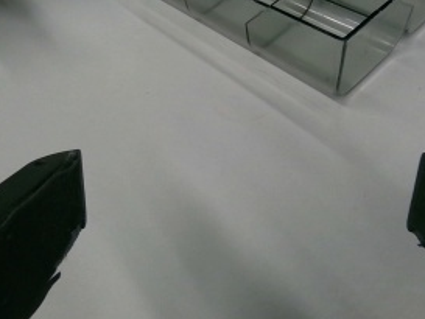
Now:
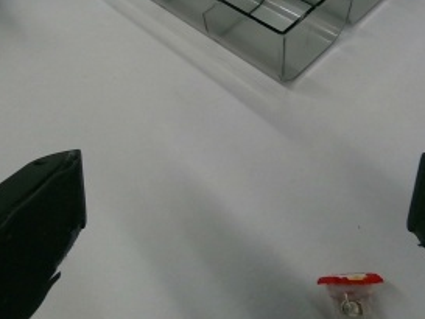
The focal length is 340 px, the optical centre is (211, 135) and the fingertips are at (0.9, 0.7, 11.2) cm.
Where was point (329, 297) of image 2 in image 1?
out of view
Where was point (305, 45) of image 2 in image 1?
[364, 55]
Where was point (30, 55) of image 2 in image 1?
[60, 69]
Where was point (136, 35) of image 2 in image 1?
[169, 48]
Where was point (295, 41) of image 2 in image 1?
[354, 49]
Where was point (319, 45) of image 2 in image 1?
[375, 57]
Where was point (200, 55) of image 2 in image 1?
[238, 69]
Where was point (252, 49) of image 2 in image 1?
[301, 60]
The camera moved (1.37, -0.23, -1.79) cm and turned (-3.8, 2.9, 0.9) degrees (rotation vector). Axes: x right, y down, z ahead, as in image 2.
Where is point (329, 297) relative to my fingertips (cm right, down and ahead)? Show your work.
Match in image 1: out of view, so can't triangulate
Depth by eye ≈ 13.8 cm
Right of the camera = (x - centre x) × depth / focal length = (329 - 211) × 13.8 / 340 = 4.8 cm
Down from the camera = (y - centre y) × depth / focal length = (297 - 135) × 13.8 / 340 = 6.6 cm
From the fingertips = (right, down, depth) - fingertips = (4.8, 6.6, 13.8) - (0.9, 0.7, 11.2) = (3.9, 5.9, 2.6) cm
Would the fingertips close on that exact spot? no
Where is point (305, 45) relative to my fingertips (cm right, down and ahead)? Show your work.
Match in image 1: (364, 55)
Lens distortion: small
Corrected for the turn = (364, 55) rotated by (3.8, -2.9, -0.9) degrees = (345, 30)
Shift in x = 345 - 305 = 40 px
Pixels from centre = 345 - 211 = 134 px
Depth = (focal length × move right - pixels from centre × move ahead) / shift = (340 × 1.37 - 134 × (-1.79)) / 40 = (465.8 - (-239.86)) / 40 = 705.66 / 40 = 17.6 cm
Right of the camera = (x - centre x) × depth / focal length = (305 - 211) × 17.6 / 340 = 4.9 cm
Down from the camera = (y - centre y) × depth / focal length = (45 - 135) × 17.6 / 340 = -4.7 cm
From the fingertips = (right, down, depth) - fingertips = (4.9, -4.7, 17.6) - (0.9, 0.7, 11.2) = (4.0, -5.4, 6.4) cm
Would the fingertips close on that exact spot? no
